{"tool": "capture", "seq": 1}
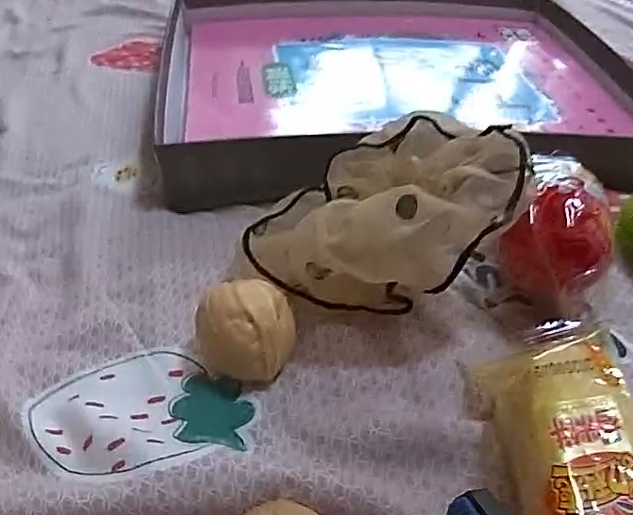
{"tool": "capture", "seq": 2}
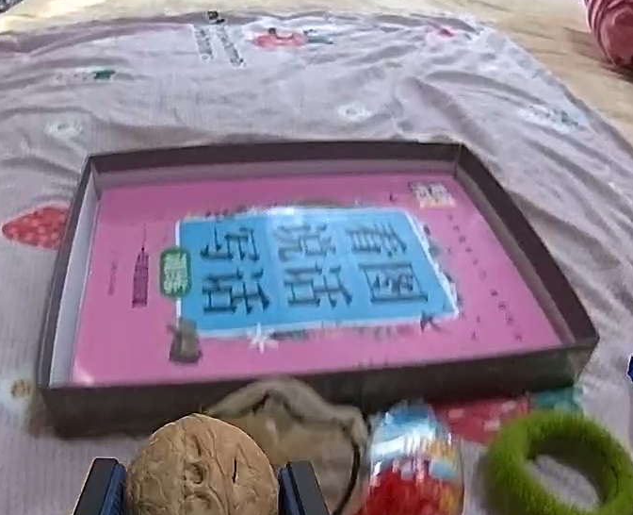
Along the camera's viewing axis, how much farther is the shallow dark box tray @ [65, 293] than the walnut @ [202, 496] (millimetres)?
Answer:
217 mm
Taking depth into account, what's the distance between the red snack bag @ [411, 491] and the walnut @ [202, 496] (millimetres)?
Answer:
124 mm
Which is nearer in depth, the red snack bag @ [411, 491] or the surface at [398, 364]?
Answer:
the red snack bag @ [411, 491]
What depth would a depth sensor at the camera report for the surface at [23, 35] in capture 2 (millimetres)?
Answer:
741 mm
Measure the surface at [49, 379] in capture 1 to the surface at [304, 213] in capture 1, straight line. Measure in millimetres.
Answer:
113 mm
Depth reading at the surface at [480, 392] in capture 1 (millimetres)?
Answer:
186 mm
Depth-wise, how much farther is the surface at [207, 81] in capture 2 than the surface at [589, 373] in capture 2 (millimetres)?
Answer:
269 mm
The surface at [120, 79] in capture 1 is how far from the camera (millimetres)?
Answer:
363 mm
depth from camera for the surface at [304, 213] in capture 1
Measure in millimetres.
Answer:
225 mm
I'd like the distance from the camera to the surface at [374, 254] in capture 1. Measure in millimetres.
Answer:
182 mm
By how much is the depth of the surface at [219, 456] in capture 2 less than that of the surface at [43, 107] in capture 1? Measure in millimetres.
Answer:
230 mm
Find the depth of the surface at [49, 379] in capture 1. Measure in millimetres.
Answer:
182 mm
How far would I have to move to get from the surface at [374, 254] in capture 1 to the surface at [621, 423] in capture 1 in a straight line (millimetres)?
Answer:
92 mm
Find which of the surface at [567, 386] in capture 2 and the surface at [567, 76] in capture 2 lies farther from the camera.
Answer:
the surface at [567, 76] in capture 2
